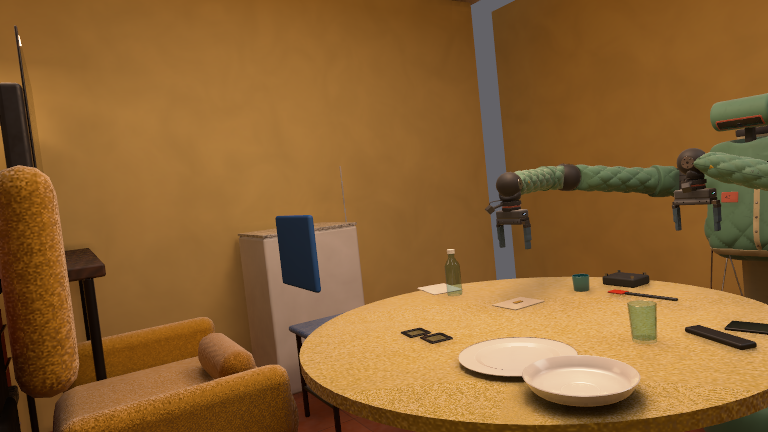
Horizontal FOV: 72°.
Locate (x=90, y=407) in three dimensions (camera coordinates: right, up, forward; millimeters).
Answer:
(-920, -600, 1645)

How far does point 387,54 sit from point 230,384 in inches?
129.02

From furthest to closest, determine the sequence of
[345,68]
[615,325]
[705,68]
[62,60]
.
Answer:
1. [345,68]
2. [705,68]
3. [62,60]
4. [615,325]

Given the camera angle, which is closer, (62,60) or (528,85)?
(62,60)

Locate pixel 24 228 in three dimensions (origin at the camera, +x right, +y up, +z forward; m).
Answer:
(-0.872, -0.030, 1.273)

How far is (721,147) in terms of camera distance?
81.82 inches

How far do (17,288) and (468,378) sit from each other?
109.9 cm

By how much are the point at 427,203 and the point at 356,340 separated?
9.327ft

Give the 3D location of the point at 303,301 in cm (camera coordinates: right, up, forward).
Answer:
(-48.2, -51.2, 314.6)

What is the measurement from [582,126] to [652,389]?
3.539 m

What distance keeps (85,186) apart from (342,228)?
1.520 meters

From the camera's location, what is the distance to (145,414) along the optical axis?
128.8 centimetres

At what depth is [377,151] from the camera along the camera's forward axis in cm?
409.9

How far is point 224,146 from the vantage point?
11.430 feet

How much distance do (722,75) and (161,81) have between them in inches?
138.91

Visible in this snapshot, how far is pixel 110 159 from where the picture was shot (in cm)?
313.2

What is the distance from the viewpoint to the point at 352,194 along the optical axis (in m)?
3.981

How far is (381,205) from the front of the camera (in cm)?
411.4

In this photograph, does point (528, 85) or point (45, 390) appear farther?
point (528, 85)

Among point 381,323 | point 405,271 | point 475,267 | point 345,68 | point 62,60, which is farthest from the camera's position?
point 475,267

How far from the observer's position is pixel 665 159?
3.686 m

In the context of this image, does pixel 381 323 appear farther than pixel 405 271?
No

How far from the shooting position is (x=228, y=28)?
350.5cm
